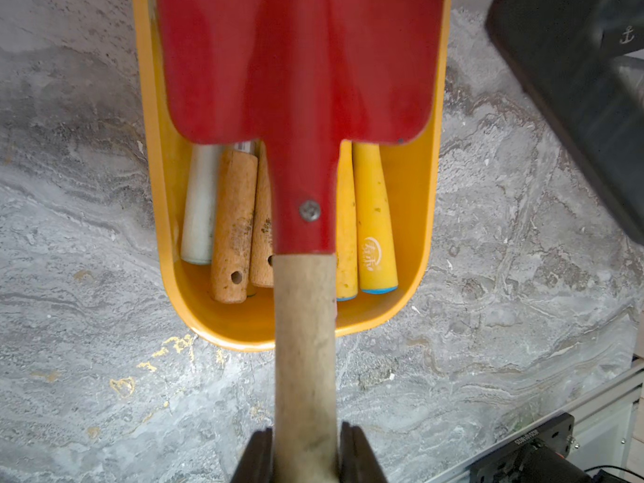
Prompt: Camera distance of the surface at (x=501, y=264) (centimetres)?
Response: The distance from the camera to the surface at (x=501, y=264) is 35.2 centimetres.

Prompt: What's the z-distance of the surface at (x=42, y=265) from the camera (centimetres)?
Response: The surface at (x=42, y=265) lies at roughly 17.2 centimetres from the camera.

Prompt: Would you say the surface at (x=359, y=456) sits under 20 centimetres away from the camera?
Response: Yes

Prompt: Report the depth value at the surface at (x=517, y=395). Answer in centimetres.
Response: The range from the camera to the surface at (x=517, y=395) is 40.5 centimetres.

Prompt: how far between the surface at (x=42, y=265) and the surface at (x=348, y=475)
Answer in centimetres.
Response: The Euclidean distance from the surface at (x=42, y=265) to the surface at (x=348, y=475) measures 19.9 centimetres.

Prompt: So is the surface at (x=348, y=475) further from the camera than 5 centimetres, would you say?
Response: Yes

